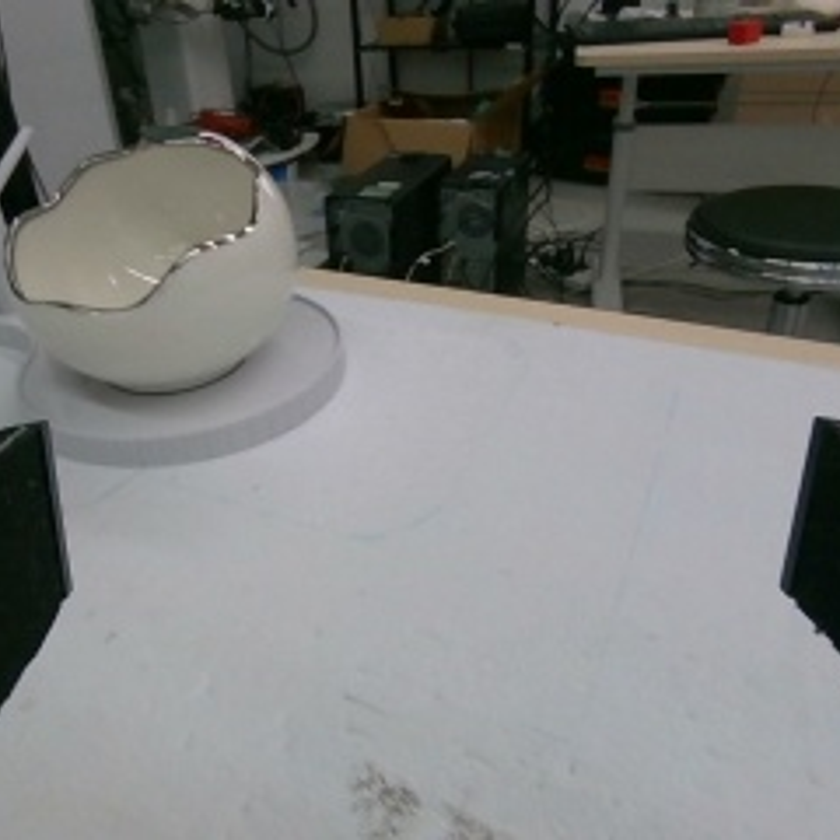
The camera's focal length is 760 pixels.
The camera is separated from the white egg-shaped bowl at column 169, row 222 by 397 mm.
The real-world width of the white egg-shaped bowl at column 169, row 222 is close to 125 mm.
